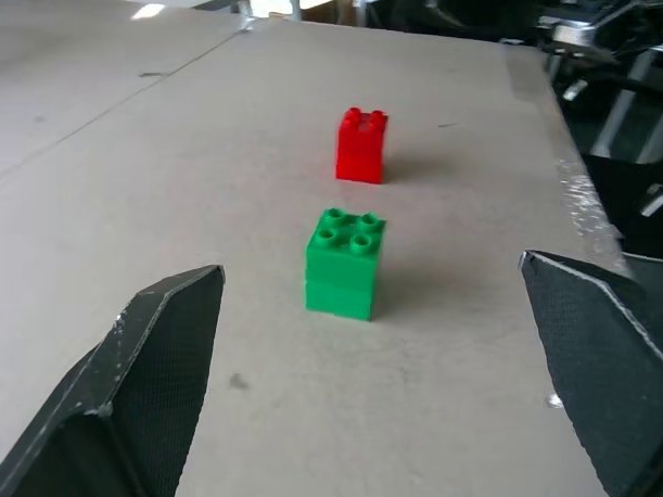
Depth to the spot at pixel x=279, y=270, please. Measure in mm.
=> 229 mm
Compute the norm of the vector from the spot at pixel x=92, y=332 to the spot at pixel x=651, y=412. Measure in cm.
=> 20.7 cm
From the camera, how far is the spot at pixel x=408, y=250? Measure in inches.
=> 9.6 in
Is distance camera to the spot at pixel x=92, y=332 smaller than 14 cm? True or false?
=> false
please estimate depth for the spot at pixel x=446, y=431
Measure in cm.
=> 16.1 cm
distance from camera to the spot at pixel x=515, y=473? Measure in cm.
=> 14.8 cm
